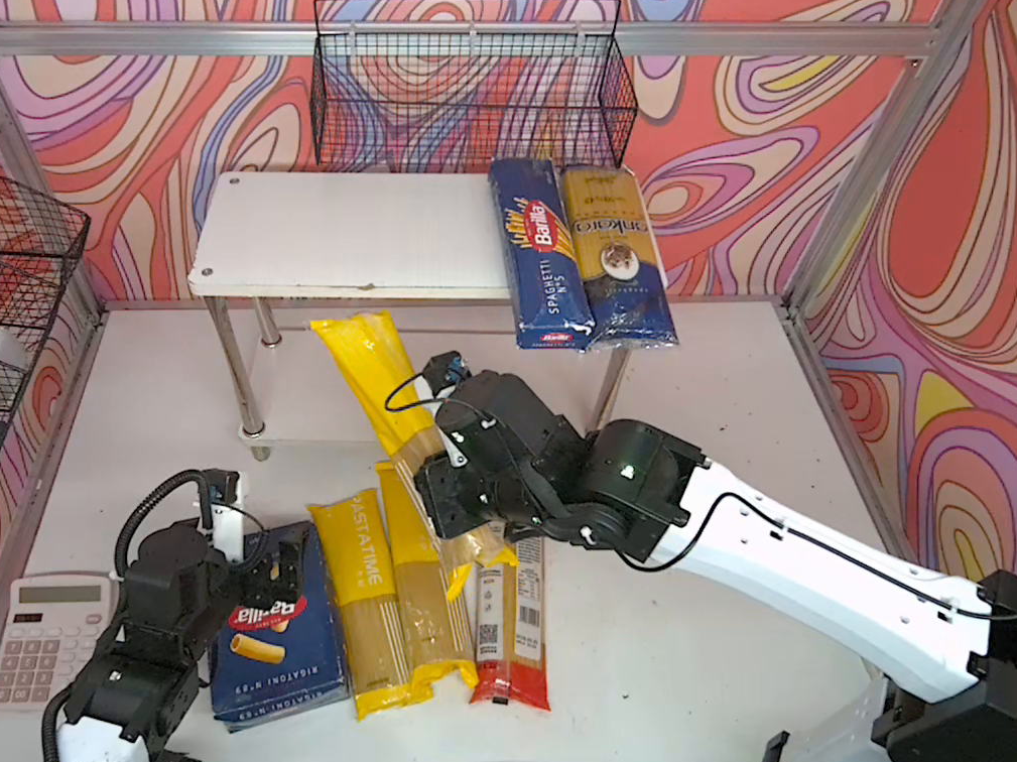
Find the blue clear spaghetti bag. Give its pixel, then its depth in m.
(633, 307), 0.707 m
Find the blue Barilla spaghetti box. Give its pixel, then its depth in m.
(551, 312), 0.689 m
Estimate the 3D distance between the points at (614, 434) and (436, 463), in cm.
15.8
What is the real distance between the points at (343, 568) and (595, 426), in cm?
37.1
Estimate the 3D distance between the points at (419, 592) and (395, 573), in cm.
4.1
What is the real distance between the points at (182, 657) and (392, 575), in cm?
33.9
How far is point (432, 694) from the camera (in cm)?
83.5
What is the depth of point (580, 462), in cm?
52.5
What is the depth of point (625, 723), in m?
0.83
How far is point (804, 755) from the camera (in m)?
0.62
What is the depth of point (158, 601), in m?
0.59
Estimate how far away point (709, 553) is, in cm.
45.7
